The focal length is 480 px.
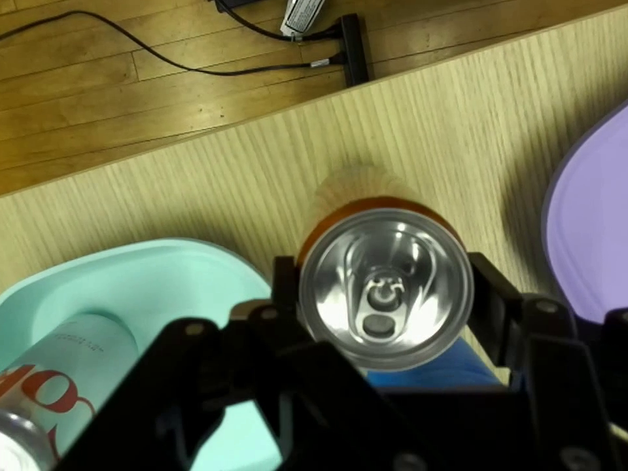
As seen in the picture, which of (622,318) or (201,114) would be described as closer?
(622,318)

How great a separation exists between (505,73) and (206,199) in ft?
0.565

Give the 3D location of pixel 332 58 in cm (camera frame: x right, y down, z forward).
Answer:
(3.4, -33.1, 89.8)

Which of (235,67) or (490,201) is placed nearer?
(490,201)

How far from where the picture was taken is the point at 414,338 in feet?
0.485

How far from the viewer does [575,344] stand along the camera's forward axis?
10.7cm

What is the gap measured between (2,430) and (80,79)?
91.1 cm

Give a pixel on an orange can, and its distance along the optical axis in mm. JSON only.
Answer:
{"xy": [385, 288], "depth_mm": 147}

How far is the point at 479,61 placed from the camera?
24.9 centimetres

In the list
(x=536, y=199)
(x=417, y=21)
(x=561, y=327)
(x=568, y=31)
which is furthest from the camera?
(x=417, y=21)

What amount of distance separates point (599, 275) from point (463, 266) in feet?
0.576

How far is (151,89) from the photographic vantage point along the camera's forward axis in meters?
0.937

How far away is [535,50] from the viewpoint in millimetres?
247

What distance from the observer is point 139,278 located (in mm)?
280

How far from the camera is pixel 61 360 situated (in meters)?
0.228

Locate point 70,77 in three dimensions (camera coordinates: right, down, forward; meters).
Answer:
(-0.487, -0.316, 0.935)

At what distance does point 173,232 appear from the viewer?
27.6 centimetres
